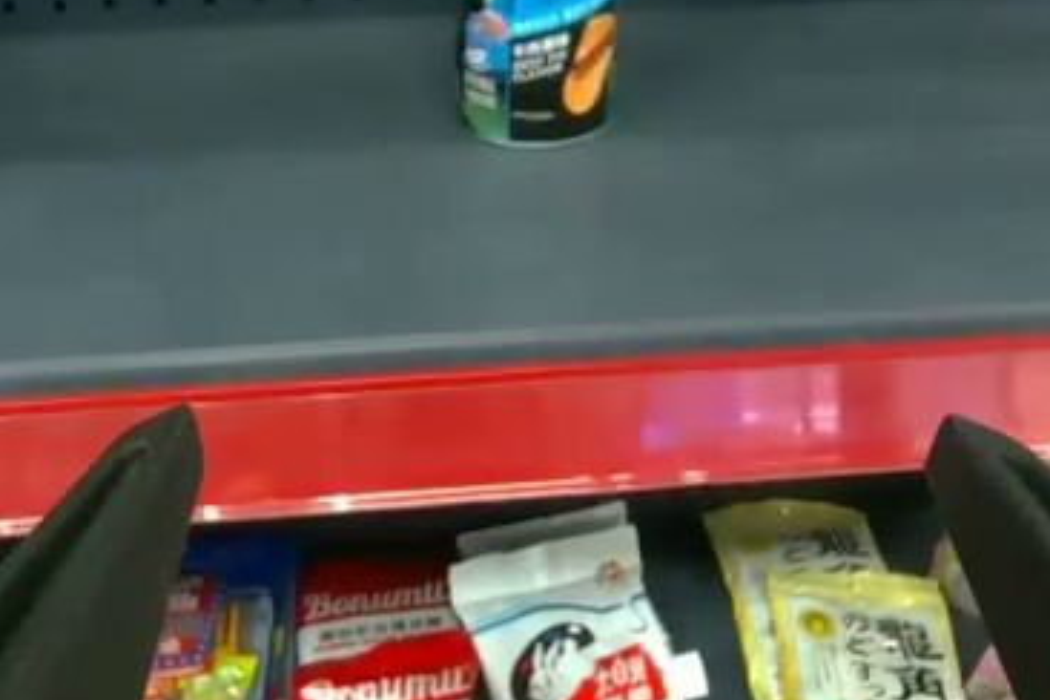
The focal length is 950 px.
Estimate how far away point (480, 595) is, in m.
0.66
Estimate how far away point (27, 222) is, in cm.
33.6
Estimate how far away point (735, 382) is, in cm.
27.8
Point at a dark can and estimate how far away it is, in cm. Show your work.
Pixel: (537, 38)
Edge pixels: (457, 50), (615, 50)
Size in pixels = 615 − 457 = 158 px
Real size ≈ 6.1 cm
Depth = focal length × real size ÷ size in pixels = 950 × 6.1 ÷ 158 = 36.7 cm
